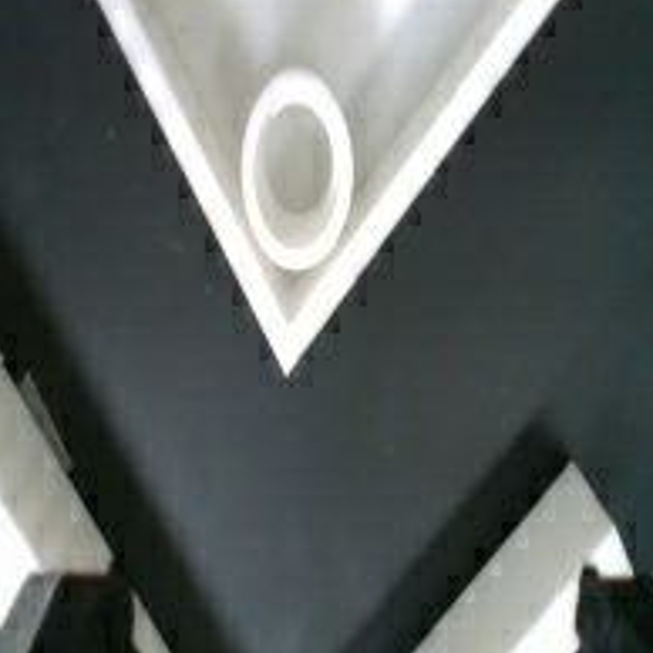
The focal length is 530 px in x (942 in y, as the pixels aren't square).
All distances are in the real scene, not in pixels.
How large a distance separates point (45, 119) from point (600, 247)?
197 millimetres

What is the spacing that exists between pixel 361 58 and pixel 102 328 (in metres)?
0.106

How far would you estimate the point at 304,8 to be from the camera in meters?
0.176

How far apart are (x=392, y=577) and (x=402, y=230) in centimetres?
7.9

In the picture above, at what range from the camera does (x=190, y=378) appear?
195mm

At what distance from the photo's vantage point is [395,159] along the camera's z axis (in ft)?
0.564

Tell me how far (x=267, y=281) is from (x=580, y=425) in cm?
12.7

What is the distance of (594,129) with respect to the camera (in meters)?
0.189

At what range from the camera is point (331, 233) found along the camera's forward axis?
161mm

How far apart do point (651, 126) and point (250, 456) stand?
159 mm

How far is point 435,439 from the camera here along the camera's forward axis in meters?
0.205

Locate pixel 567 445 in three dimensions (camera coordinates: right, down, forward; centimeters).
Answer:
(9.3, 2.6, 20.9)

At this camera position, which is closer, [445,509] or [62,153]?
[62,153]

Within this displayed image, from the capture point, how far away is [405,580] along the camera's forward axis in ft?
0.701

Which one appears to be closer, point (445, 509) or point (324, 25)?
point (324, 25)

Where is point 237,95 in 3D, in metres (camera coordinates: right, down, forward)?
(-0.030, -0.044, 0.179)

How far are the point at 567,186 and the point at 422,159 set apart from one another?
0.066m

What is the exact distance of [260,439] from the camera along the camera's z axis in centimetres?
20.1

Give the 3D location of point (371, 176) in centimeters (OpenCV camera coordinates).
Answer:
(1.6, -2.9, 18.5)

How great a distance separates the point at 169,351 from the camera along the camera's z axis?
193 mm

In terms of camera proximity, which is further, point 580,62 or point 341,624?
point 341,624
